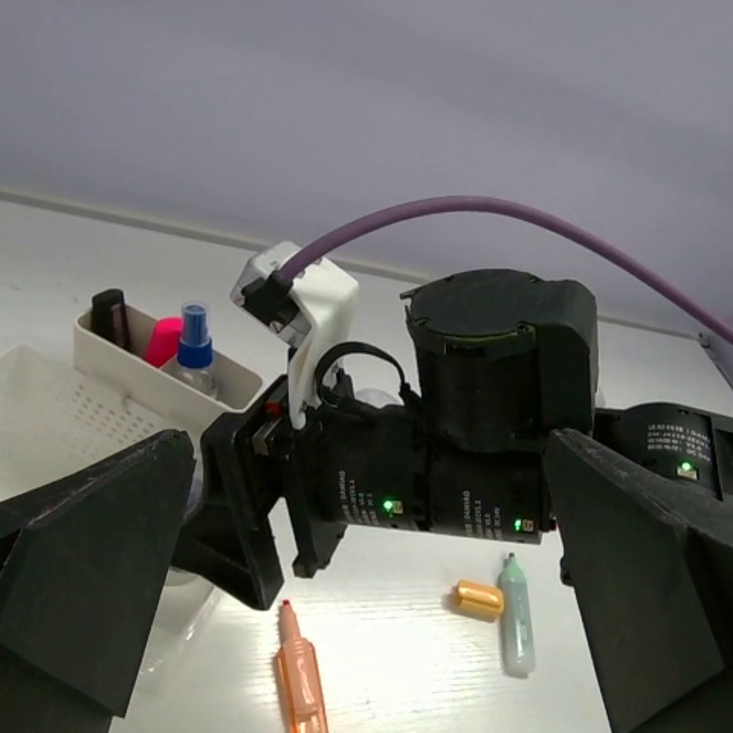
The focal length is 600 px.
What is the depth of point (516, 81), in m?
0.667
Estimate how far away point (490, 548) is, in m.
0.545
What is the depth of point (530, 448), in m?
0.229
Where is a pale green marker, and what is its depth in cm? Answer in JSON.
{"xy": [516, 619], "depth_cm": 49.4}
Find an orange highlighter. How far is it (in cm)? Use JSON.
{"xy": [300, 680], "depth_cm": 39.8}
